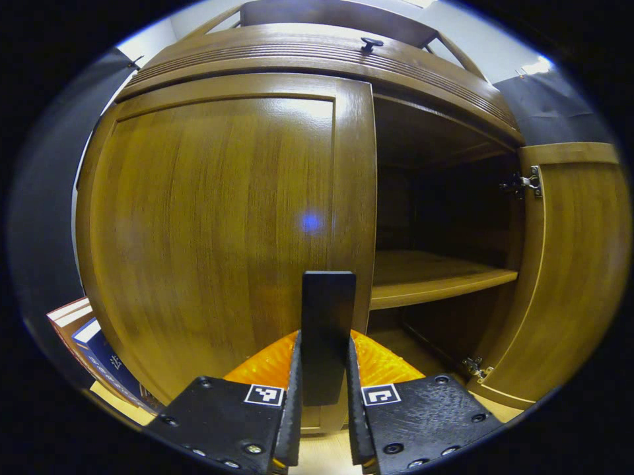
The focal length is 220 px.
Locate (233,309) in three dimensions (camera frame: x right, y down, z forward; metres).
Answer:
(-0.061, 0.058, 0.136)

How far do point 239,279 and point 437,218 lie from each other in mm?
442

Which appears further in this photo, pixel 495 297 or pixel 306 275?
pixel 495 297

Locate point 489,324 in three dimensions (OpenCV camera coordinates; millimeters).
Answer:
(286, 165, 236)

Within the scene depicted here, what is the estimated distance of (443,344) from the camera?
1.132ft

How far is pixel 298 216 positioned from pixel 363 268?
0.059 meters

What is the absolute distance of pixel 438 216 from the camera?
1.363 ft

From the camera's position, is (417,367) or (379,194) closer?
(417,367)

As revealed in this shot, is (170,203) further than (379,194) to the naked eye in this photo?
No

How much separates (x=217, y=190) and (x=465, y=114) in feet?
0.888

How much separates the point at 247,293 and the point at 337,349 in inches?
2.93

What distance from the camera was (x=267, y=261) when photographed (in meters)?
0.136

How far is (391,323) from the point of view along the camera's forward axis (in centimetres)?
53.8

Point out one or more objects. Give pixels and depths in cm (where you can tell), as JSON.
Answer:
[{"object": "cabinet", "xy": [317, 56]}, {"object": "handle", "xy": [327, 329], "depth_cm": 11.8}]

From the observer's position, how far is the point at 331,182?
0.137 meters

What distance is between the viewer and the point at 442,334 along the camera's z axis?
14.13 inches

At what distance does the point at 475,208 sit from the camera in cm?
30.1

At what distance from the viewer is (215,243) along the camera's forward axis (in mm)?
131
